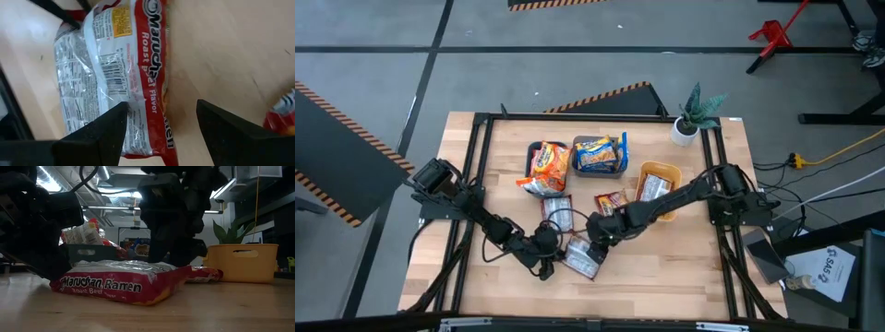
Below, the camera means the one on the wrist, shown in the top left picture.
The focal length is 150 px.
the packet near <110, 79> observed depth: 0.106 m
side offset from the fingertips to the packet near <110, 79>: 0.037 m left
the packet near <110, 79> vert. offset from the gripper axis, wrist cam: 0.021 m up
